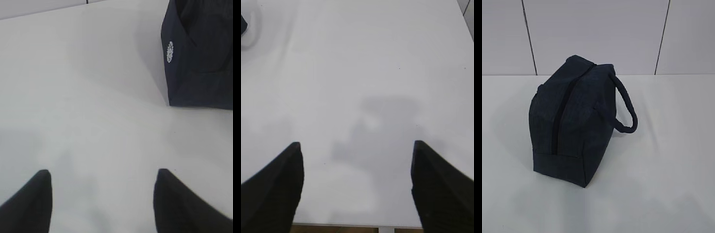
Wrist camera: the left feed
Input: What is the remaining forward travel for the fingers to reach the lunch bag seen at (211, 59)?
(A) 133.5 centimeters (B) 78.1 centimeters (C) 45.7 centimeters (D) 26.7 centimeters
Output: (D)
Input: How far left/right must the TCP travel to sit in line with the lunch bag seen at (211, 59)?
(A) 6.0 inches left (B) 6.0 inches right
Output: (B)
